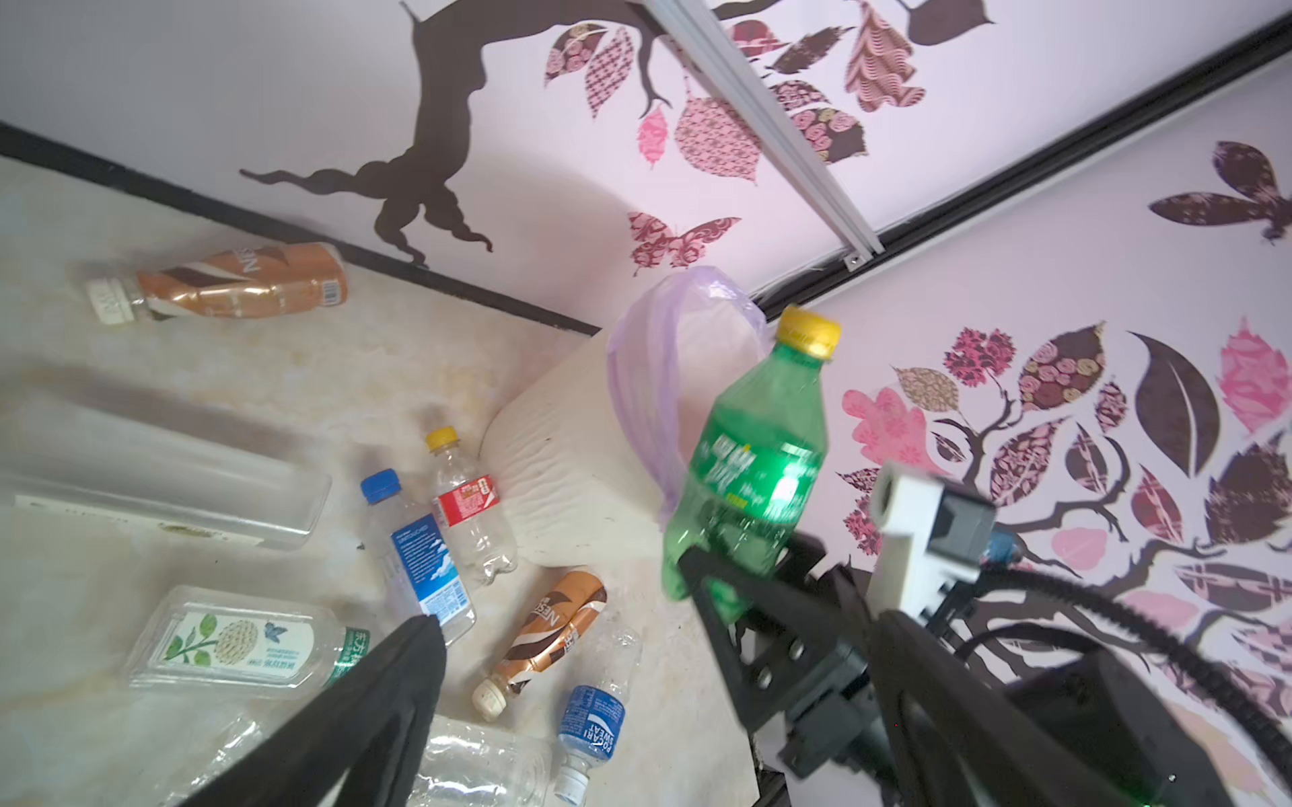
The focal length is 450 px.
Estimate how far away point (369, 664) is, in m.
0.075
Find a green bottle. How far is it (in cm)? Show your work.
Location: (760, 452)
Endpoints: (720, 552), (816, 314)
Span in pixels = √((816 − 720)² + (552 − 314)²) = 257 px
Actual span ≈ 11.8 cm
Depth = focal length × actual span ÷ span in pixels = 450 × 11.8 ÷ 257 = 20.7 cm
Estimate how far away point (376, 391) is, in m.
0.484
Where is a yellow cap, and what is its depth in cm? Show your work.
Location: (805, 331)
Endpoints: (779, 321), (837, 344)
Span in pixels = √((837 − 779)² + (344 − 321)²) = 62 px
Actual span ≈ 2.9 cm
Depth = focal length × actual span ÷ span in pixels = 450 × 2.9 ÷ 62 = 21.0 cm
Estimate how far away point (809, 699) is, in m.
0.203
